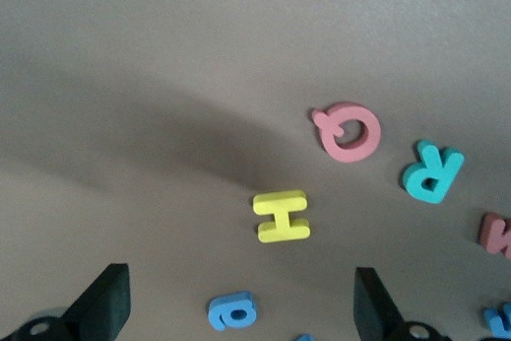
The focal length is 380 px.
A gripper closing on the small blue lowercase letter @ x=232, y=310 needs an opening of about 1.3 inches.
